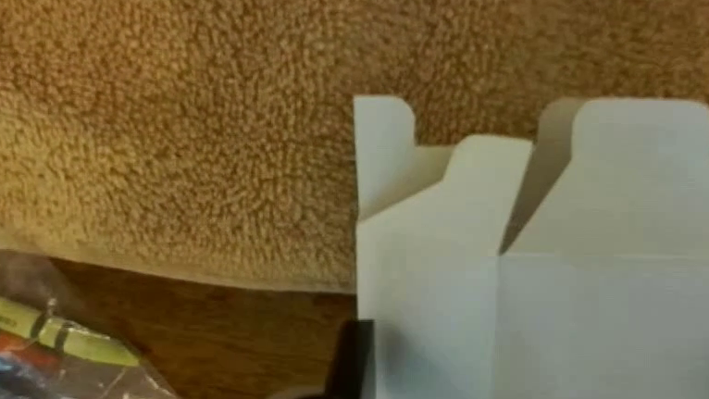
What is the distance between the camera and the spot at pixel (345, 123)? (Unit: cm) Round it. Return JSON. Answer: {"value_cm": 17}
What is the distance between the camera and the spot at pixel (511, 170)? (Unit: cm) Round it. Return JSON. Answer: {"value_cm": 14}
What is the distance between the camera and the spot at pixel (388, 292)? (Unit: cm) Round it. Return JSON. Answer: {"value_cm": 15}
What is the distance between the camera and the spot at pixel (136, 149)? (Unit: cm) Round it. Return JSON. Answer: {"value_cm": 18}
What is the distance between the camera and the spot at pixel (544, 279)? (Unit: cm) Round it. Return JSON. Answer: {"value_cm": 13}
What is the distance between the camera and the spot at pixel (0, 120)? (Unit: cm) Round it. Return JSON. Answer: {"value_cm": 18}
